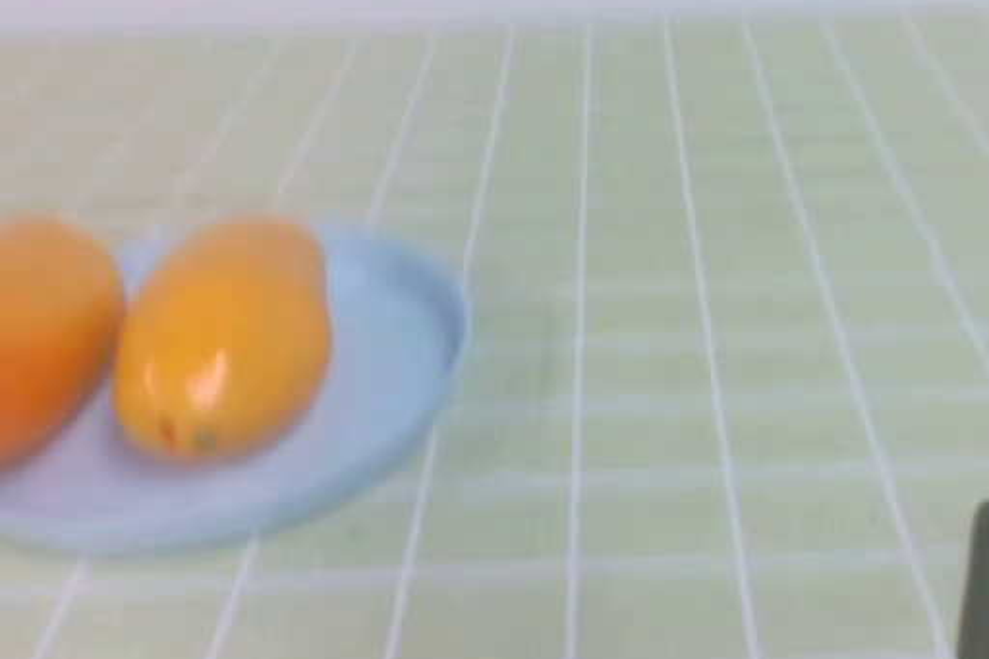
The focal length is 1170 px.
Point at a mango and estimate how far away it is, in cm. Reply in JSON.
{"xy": [225, 333], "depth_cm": 38.7}
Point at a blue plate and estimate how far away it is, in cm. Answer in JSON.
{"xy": [87, 497], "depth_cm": 39.5}
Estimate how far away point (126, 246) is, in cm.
55.9
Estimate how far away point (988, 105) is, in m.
0.655
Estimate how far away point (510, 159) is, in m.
0.623
